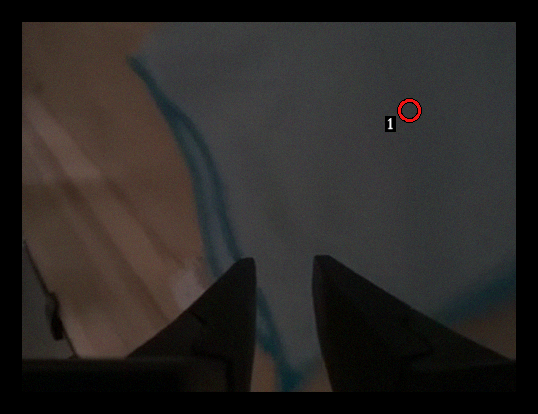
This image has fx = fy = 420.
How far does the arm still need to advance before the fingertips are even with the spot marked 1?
~47 millimeters.
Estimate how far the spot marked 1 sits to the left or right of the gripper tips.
46 millimeters to the right.
